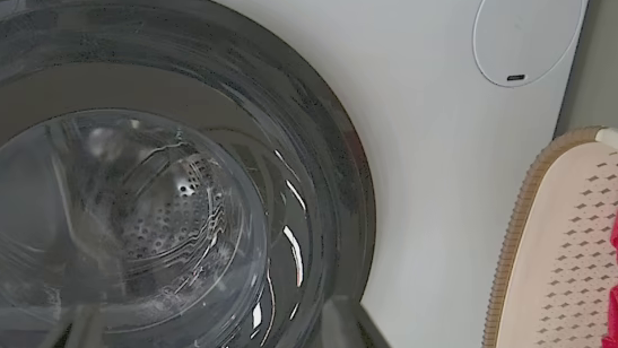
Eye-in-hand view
If I'm looking through this camera, how far away is the surface at x=231, y=168? Round it. Answer: Maybe 50 cm.
Camera distance of the surface at x=255, y=340? Round it. Answer: The camera is 57 cm from the surface at x=255, y=340.
How much farther into the scene does the surface at x=395, y=149 lie than the surface at x=193, y=110? Round it. Answer: 9 cm farther.
Depth reading at the surface at x=281, y=136? Round it. Answer: It's 48 cm away.
From where the camera is, is the surface at x=0, y=46 the more distant one compared to the surface at x=34, y=285? Answer yes or no. Answer: no
